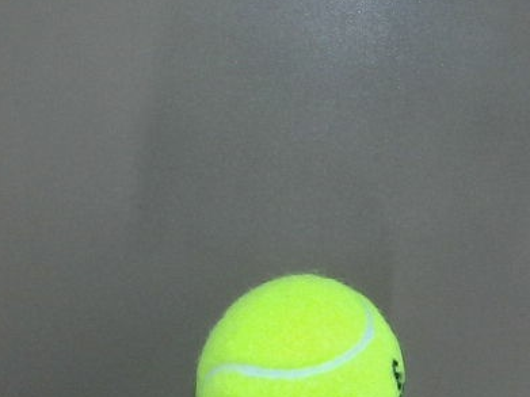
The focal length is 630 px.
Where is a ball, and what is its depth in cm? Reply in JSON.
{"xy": [300, 369], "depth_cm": 18.3}
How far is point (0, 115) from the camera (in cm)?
25.2
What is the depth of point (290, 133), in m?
0.261
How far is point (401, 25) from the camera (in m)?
0.274
